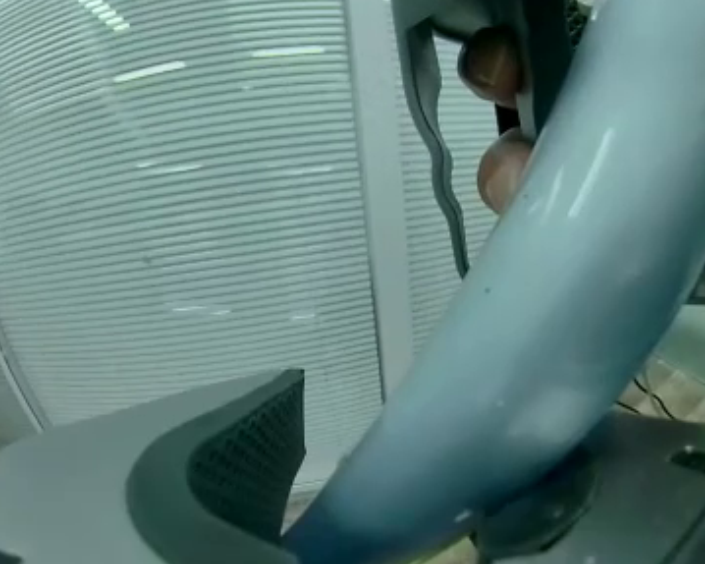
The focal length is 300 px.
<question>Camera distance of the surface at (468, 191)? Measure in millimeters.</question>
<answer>It's roughly 698 millimeters from the lens.</answer>
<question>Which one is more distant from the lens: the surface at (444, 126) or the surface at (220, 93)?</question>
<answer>The surface at (444, 126) is the more distant one.</answer>
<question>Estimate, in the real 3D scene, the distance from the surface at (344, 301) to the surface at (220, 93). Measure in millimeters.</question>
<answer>Roughly 567 millimeters in a straight line.</answer>
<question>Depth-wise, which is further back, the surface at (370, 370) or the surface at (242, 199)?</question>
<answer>The surface at (370, 370) sits farther back.</answer>
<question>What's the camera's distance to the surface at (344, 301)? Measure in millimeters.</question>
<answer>749 millimeters.</answer>
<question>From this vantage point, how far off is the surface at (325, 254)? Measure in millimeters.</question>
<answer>Estimated at 696 millimeters.</answer>
